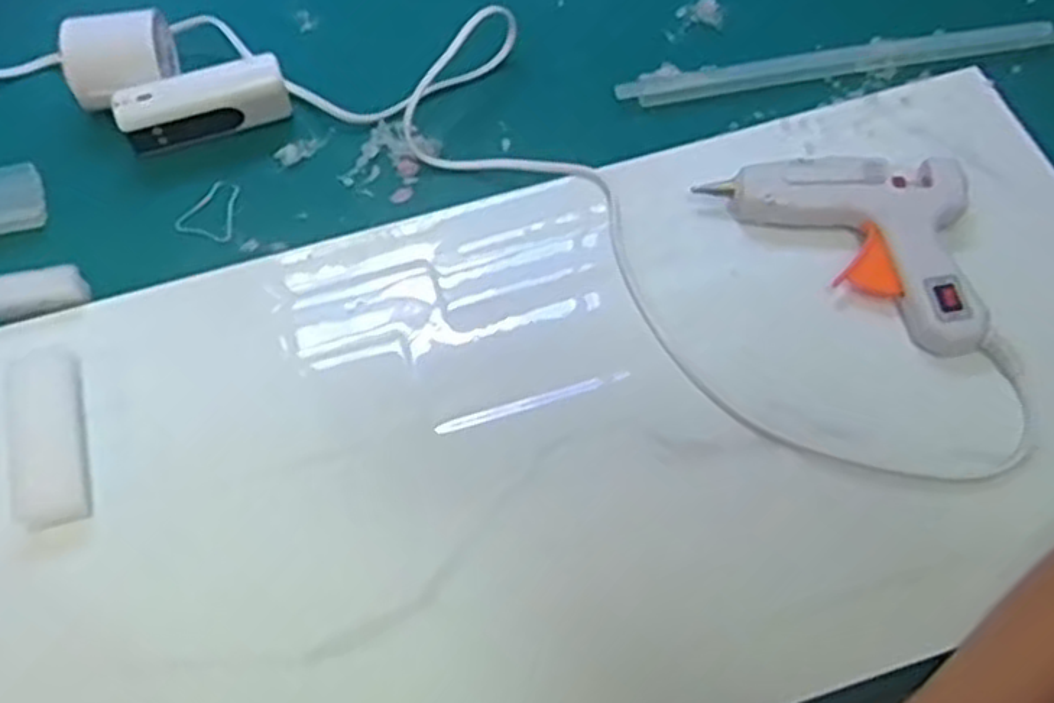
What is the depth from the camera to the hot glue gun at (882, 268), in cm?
50.0
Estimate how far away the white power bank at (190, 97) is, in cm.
55.3
